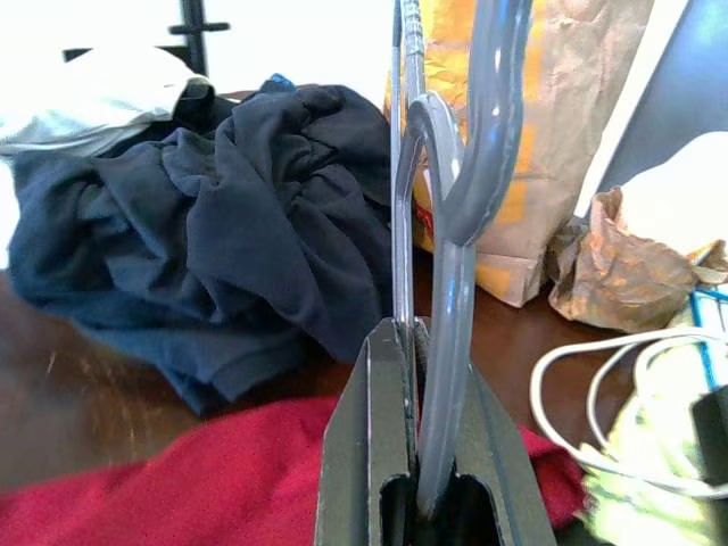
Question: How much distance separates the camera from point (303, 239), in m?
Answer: 0.315 meters from the camera.

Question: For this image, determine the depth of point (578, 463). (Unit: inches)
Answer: 10.5 inches from the camera.

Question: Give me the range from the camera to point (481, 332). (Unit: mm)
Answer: I'd say 387 millimeters.

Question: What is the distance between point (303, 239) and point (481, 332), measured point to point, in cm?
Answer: Roughly 17.4 centimeters.

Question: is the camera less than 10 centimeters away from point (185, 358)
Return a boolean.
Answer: false

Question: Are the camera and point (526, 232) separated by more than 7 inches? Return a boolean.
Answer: true

